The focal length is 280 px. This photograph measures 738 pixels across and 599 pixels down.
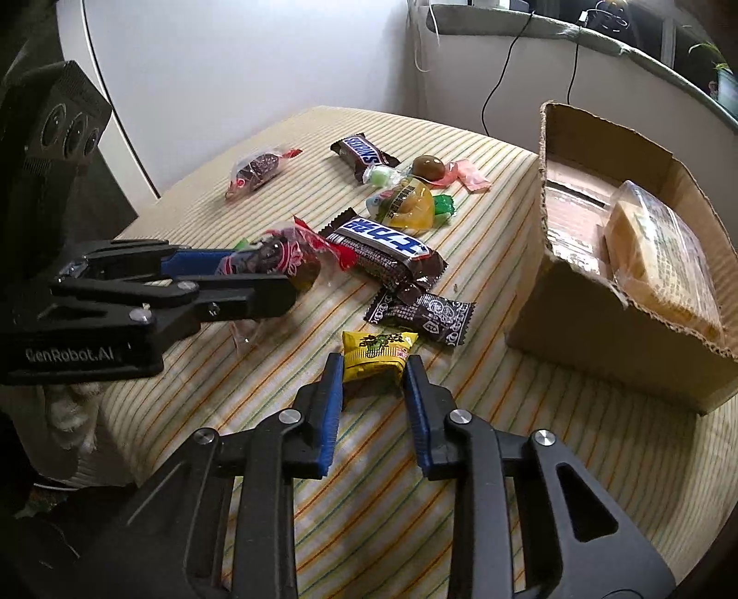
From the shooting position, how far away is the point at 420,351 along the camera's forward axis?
131 millimetres

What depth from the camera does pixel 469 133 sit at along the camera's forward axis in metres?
0.277

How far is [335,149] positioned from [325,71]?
293 millimetres

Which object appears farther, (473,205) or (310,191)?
(310,191)

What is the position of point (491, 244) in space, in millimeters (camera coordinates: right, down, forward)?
(78, -30, 171)

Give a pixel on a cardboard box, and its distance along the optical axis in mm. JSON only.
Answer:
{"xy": [600, 314], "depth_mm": 78}

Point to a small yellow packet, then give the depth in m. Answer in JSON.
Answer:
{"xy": [376, 355], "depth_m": 0.111}

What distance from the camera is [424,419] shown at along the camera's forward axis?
7.9cm

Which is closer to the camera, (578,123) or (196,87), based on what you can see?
(578,123)

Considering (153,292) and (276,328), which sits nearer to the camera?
(153,292)

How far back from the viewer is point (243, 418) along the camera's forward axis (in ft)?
0.383

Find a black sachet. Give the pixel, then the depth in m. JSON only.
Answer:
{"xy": [420, 316], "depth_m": 0.134}

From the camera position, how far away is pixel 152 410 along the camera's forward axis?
0.393ft

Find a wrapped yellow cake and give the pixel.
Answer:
(660,258)

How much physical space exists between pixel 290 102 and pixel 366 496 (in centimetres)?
52.2

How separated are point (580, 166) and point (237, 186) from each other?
0.341 m

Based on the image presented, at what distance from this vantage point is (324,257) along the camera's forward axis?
0.129m

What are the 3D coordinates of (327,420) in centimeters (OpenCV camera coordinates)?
(-1.3, 3.9, 7.8)

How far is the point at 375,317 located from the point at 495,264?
81 mm

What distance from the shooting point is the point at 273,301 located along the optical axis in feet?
0.379

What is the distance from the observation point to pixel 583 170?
0.213 m
